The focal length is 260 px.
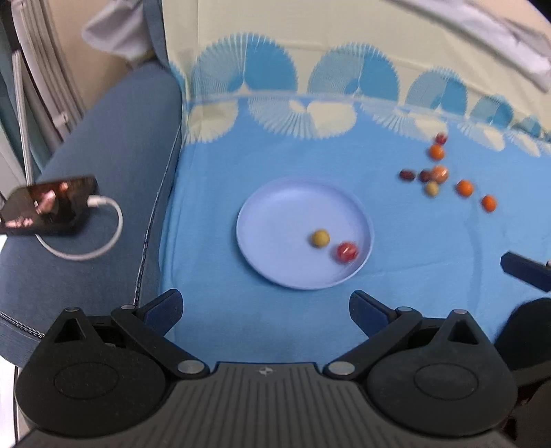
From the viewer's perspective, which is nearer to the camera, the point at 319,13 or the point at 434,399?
the point at 434,399

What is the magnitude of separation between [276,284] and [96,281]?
22.2 cm

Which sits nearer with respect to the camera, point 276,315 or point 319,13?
point 276,315

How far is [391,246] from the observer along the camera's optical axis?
36.6 cm

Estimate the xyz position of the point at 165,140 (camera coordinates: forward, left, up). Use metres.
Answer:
(0.439, 0.196, 0.171)

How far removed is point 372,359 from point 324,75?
668mm

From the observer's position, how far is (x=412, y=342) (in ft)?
0.260

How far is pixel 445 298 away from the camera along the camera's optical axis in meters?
0.303

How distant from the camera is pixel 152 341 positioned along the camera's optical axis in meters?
0.069

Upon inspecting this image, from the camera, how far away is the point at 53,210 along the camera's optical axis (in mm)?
202

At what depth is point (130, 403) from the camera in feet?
0.135

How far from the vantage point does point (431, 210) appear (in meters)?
0.404

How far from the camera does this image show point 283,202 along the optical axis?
41.2 centimetres

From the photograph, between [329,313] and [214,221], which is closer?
[329,313]

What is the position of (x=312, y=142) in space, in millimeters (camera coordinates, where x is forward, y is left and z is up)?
(522, -94, 186)

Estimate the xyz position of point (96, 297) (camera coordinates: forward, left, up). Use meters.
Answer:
(0.207, 0.171, -0.068)

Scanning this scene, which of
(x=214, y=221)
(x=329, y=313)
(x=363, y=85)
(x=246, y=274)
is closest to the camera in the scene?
(x=329, y=313)

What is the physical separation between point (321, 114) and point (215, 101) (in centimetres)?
26.5

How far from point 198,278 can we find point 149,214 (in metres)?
0.123

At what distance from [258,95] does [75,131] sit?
43.2 cm

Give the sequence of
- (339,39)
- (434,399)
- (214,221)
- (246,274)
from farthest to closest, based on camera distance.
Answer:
(339,39)
(214,221)
(246,274)
(434,399)

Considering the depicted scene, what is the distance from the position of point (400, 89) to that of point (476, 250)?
0.498 meters

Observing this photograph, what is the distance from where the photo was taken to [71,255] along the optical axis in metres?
0.197
